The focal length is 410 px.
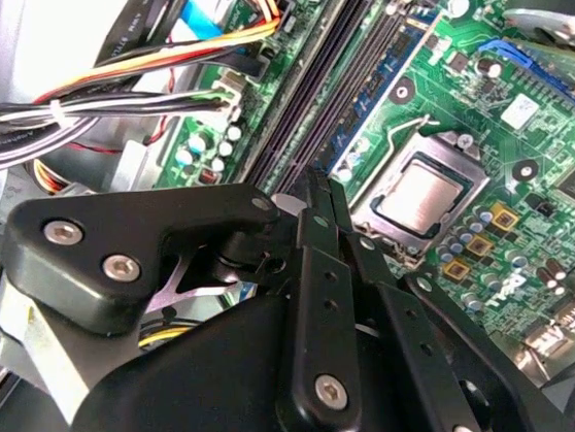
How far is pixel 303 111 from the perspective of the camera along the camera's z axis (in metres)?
0.185

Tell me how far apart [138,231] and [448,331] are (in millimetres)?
83

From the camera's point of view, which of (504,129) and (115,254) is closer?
(115,254)

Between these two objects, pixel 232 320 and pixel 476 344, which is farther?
pixel 476 344

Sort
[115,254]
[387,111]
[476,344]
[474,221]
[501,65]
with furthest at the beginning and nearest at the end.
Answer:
[474,221], [387,111], [501,65], [476,344], [115,254]

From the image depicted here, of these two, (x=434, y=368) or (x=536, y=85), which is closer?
(x=434, y=368)

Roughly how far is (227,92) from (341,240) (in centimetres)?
7.6

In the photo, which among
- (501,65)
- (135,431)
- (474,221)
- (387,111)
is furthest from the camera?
(474,221)

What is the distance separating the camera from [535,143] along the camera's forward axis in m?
0.191

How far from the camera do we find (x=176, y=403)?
5.9 cm

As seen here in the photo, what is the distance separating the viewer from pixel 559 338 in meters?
0.243

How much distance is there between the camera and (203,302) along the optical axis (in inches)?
10.30

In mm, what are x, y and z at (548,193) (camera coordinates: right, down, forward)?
(132, -11, 204)

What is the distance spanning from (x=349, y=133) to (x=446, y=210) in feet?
0.210

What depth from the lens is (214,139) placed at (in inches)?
7.70

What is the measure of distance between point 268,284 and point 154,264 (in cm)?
3.9

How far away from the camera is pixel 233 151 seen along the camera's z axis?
0.621 feet

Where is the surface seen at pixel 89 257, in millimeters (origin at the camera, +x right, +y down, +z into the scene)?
(-35, 7, 72)

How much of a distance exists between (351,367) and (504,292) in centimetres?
20.1

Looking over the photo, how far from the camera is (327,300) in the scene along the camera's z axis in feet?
0.284

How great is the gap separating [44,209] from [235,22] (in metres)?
0.125

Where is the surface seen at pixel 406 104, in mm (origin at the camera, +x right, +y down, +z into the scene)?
(54, -50, 185)

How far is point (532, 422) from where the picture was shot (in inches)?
3.31
